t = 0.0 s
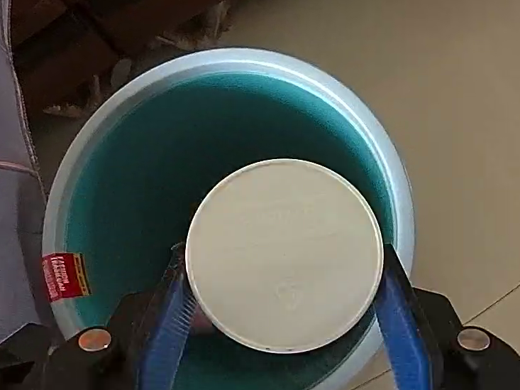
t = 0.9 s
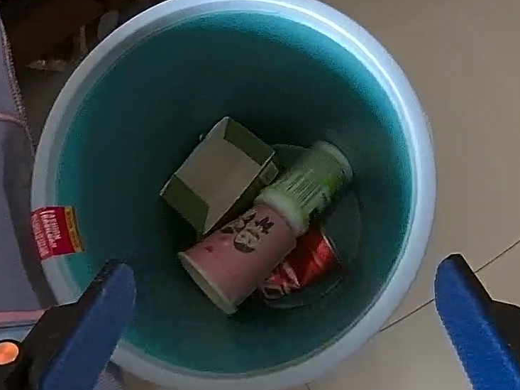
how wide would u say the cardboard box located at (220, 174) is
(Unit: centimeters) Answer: 6.7
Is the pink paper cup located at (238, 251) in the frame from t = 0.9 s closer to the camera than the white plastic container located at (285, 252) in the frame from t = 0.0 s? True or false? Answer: false
